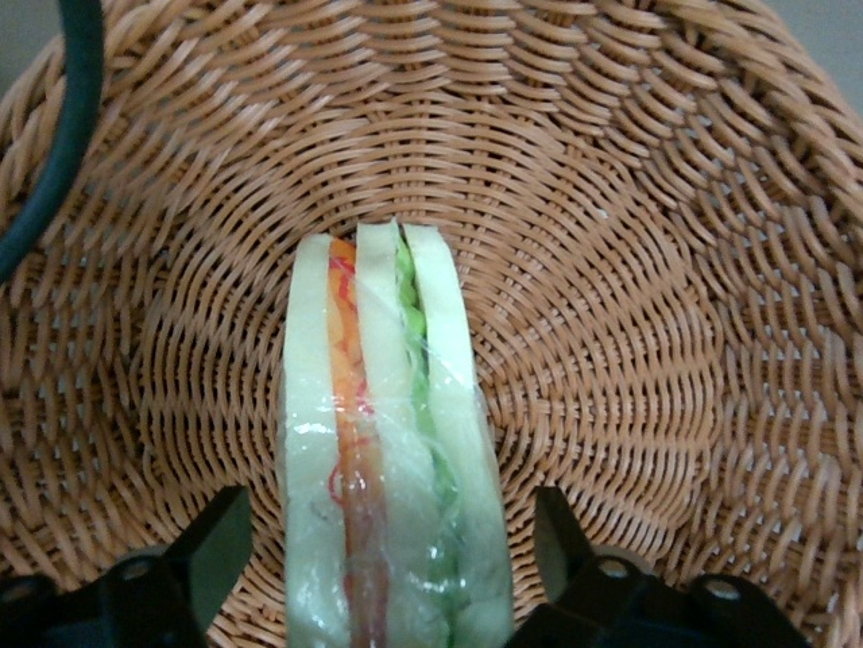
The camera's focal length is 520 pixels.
> tell me up or down in the wrist image to point at the sandwich @ [391, 446]
up
